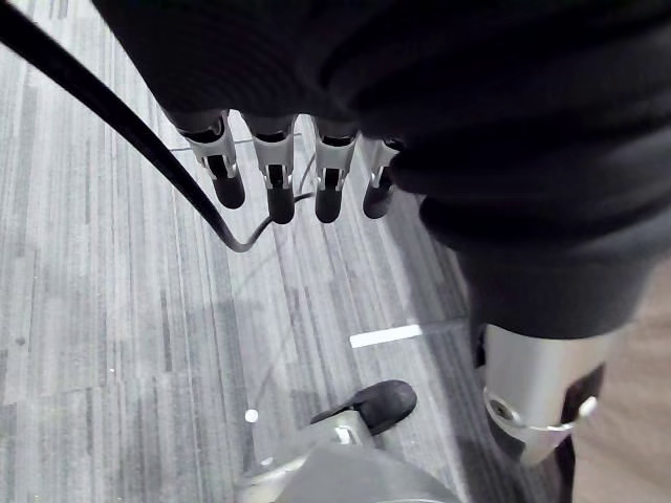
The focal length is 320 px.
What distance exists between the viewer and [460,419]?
558 millimetres

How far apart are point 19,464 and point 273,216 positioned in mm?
635

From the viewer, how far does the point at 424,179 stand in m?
0.062

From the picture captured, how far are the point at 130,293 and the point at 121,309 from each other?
0.100 ft

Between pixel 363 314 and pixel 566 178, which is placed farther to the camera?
pixel 363 314

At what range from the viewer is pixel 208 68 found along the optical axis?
72mm

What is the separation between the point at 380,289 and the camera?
62.5cm

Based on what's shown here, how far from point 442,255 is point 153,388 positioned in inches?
23.06

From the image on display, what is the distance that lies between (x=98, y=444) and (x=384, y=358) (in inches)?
18.90

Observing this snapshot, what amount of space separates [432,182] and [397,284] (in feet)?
1.910

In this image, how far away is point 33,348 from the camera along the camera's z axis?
529 mm

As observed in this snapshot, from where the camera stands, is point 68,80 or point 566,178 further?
point 68,80

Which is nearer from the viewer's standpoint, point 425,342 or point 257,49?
point 257,49

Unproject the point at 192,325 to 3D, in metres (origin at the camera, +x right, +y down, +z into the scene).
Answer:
(-0.271, 0.115, 0.568)

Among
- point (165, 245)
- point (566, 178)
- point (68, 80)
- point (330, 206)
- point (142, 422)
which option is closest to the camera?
point (566, 178)

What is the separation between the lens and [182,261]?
604mm

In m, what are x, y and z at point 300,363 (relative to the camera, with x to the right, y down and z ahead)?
(-0.078, 0.182, 0.565)

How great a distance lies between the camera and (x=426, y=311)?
0.619m

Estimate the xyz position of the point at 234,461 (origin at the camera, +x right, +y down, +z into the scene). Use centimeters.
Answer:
(-17.5, 31.9, 50.6)

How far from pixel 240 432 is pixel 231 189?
49.1 centimetres

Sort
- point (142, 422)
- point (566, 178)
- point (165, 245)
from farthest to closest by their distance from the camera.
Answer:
point (165, 245)
point (142, 422)
point (566, 178)

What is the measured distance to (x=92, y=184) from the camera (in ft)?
2.084

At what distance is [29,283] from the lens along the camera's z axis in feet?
1.841
